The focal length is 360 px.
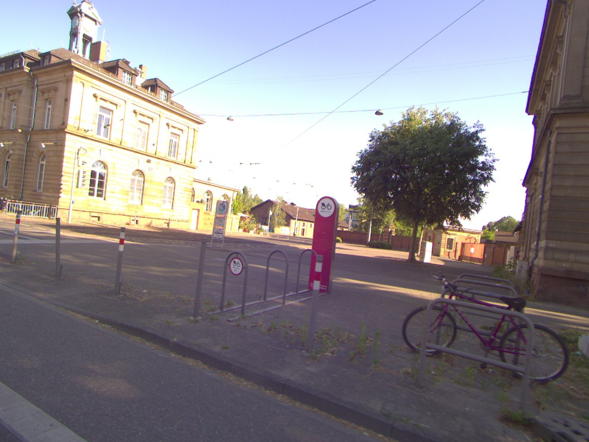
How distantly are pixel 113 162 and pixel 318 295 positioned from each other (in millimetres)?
25293

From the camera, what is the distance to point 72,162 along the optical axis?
2495cm

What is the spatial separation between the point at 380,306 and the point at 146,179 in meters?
27.6

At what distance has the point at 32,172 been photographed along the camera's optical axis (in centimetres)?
2630

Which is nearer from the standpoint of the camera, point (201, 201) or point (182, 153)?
point (182, 153)

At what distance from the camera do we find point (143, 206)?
30.3 metres

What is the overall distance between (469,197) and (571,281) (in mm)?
10162

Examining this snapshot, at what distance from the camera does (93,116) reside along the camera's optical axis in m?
26.1

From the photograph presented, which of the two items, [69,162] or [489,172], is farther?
[69,162]

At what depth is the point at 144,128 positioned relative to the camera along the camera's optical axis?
99.2 feet

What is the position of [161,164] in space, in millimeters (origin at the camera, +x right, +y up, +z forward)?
(-11634, 4717, 31601)

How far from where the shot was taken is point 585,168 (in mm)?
10441

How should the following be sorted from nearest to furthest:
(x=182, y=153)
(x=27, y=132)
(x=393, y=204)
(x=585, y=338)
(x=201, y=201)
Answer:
(x=585, y=338)
(x=393, y=204)
(x=27, y=132)
(x=182, y=153)
(x=201, y=201)

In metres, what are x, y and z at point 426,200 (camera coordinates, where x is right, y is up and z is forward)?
(7.81, 1.16, 21.78)

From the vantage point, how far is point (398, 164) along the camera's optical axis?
21672 millimetres

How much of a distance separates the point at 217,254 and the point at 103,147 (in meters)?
18.3

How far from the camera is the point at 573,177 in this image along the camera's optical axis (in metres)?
10.6

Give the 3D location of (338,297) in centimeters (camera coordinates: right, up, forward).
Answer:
(95, -157, 777)

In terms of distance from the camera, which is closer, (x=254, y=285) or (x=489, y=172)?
(x=254, y=285)

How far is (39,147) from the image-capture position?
26009mm

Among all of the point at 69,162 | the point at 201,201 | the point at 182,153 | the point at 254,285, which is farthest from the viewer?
the point at 201,201

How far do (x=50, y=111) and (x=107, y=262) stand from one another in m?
23.3

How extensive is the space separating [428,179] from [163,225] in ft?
75.7
